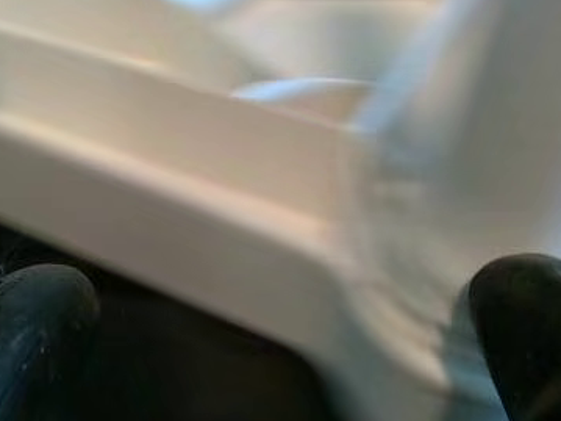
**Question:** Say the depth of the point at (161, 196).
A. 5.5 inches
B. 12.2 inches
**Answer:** A

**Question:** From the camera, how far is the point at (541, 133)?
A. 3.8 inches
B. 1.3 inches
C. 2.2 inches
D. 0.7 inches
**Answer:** A

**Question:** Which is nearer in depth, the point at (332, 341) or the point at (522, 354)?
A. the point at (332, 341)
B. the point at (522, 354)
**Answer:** B

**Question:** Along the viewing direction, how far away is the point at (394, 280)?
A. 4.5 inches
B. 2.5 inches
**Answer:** A

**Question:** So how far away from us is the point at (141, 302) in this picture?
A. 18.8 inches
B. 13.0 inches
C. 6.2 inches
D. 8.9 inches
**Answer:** C

